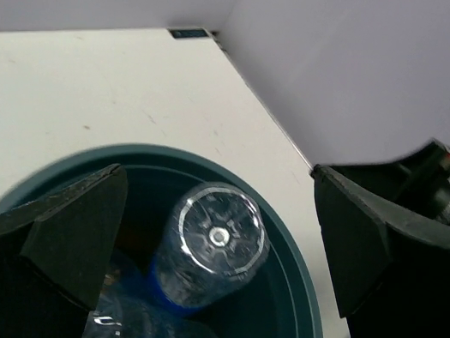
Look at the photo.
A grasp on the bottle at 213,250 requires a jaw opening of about 58 mm.
